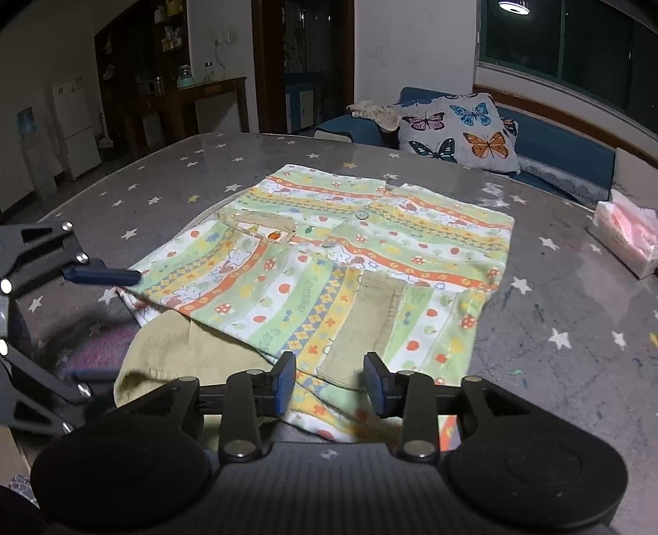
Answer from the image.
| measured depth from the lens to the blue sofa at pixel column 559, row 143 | 1.23 m |
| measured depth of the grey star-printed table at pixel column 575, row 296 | 0.24 m |
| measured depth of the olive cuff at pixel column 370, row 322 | 0.22 m |
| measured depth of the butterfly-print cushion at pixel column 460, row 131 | 1.26 m |
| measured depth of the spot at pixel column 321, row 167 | 0.47 m |
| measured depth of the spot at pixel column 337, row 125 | 1.26 m |
